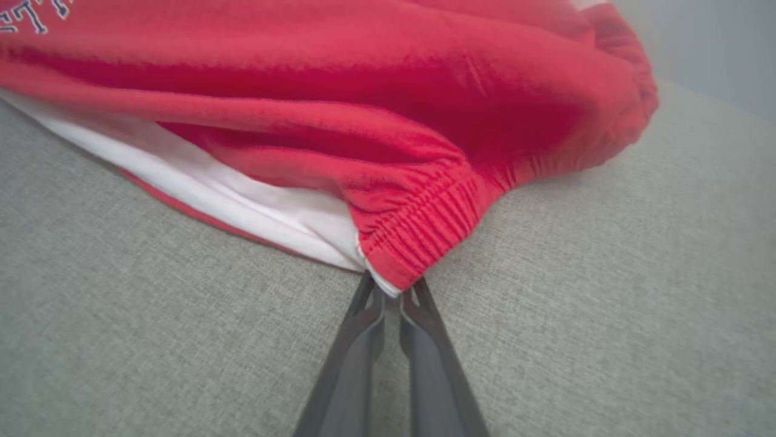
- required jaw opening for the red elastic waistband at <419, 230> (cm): 1.9
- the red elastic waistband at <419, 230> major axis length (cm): 4.4
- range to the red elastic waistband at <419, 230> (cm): 8.9
